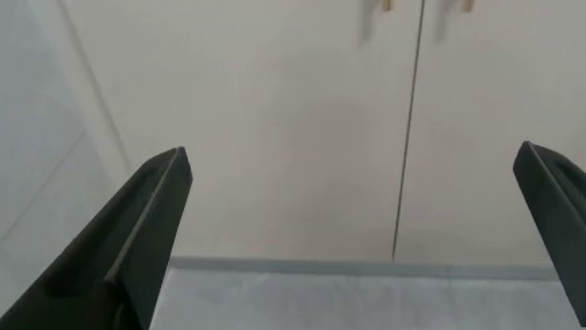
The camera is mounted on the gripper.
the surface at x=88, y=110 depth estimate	0.58 m
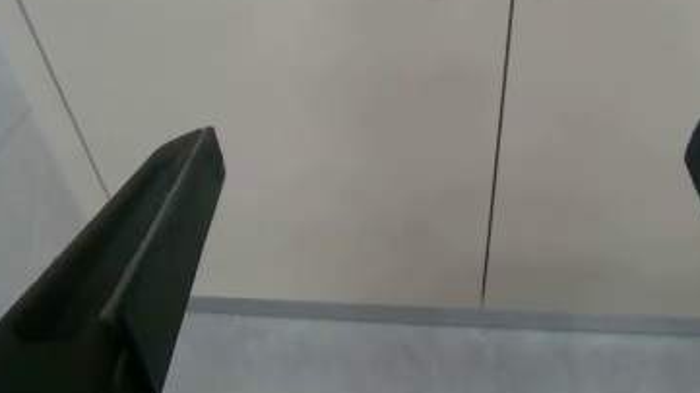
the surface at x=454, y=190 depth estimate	0.59 m
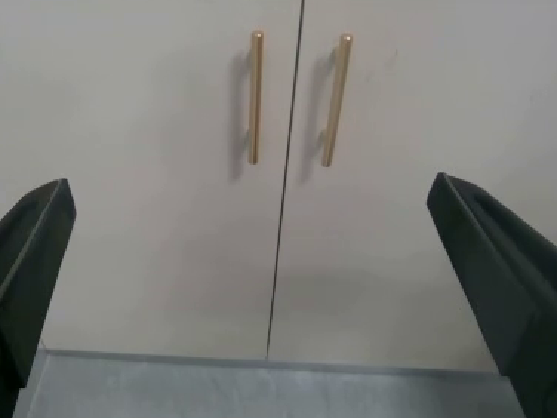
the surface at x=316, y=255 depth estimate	0.64 m
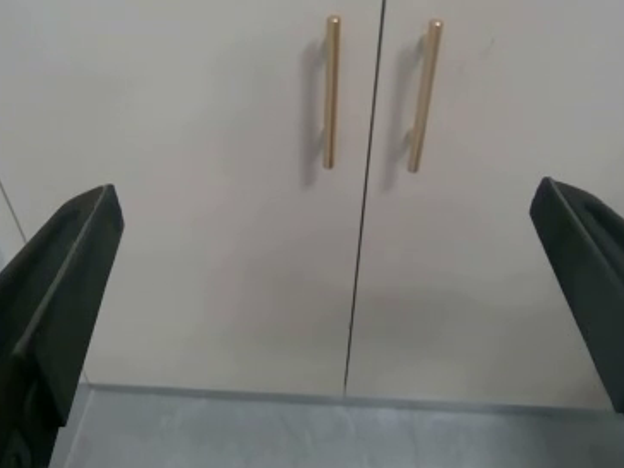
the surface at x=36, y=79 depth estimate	0.48 m
